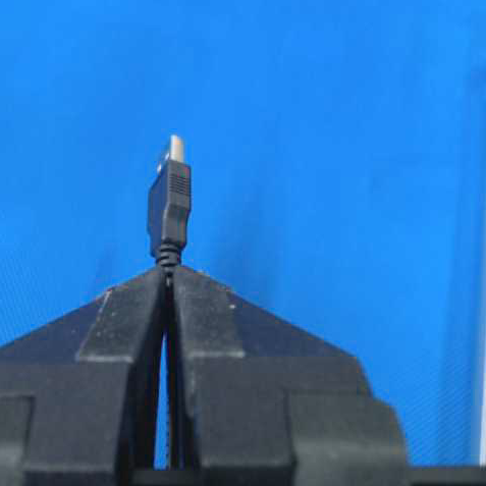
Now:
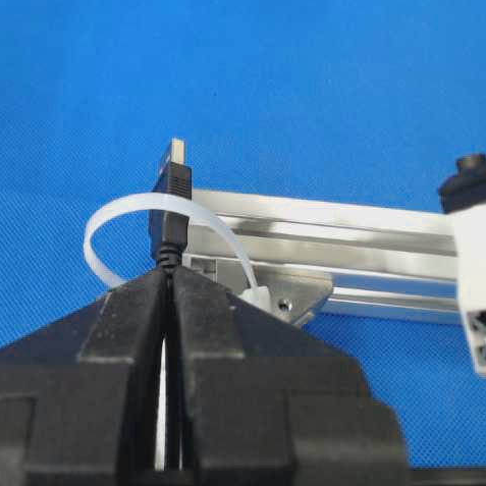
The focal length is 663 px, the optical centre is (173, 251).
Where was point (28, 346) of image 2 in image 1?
on the gripper
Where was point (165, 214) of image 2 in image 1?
moved
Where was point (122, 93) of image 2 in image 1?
out of view
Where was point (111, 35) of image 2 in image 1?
out of view
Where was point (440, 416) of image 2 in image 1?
out of view
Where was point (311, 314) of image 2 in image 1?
out of view
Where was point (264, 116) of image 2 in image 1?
out of view
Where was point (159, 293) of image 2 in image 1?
on the gripper
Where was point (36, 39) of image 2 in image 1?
out of view
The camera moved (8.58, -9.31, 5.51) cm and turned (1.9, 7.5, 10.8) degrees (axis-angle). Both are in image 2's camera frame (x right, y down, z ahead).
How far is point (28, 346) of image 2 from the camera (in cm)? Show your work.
In image 1: it moves with the camera, so can't triangulate
Depth by eye ~ 10.2 cm
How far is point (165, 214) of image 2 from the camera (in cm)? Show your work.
In image 1: it moved, so can't triangulate
Depth by eye ~ 15.7 cm
